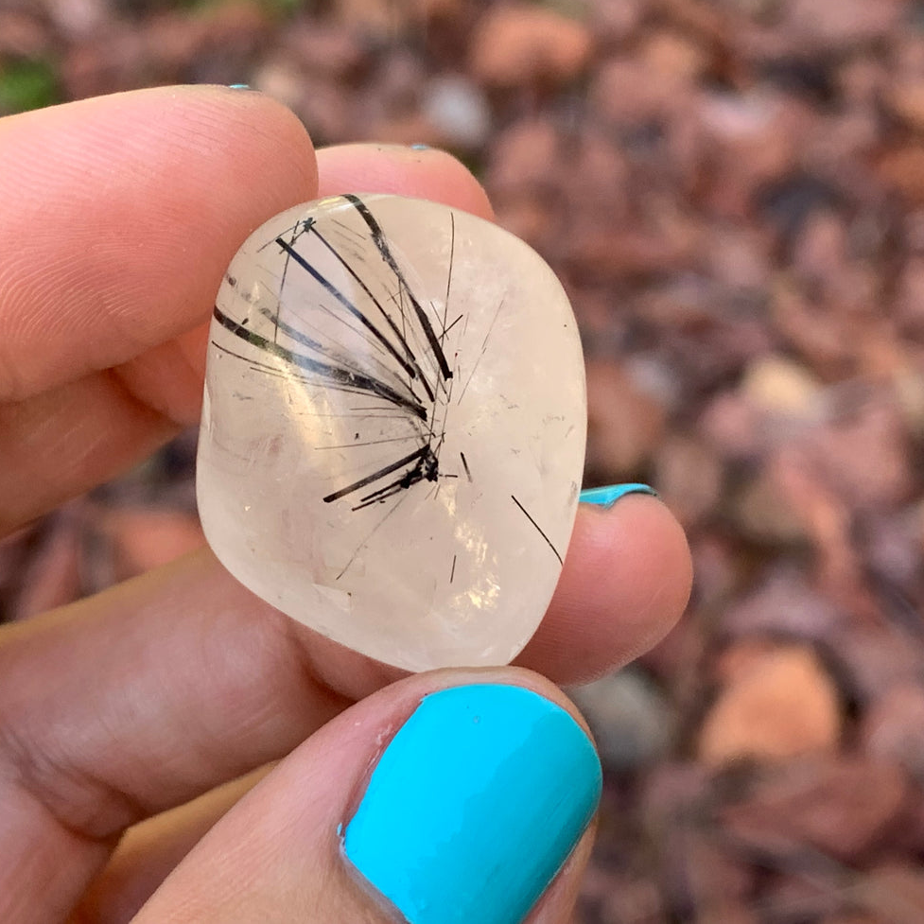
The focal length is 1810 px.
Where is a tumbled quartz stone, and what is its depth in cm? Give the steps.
Position in the image: (393, 428)
Edge pixels: (348, 194), (434, 666)
Span in pixels = sqrt((434 - 348)^2 + (666 - 194)^2) = 480 px
Actual span ≈ 2.9 cm
Depth = focal length * actual span / span in pixels = 1810 * 2.9 / 480 = 10.9 cm
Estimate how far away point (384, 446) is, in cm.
10.8
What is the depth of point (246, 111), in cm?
11.4
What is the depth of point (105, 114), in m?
0.11
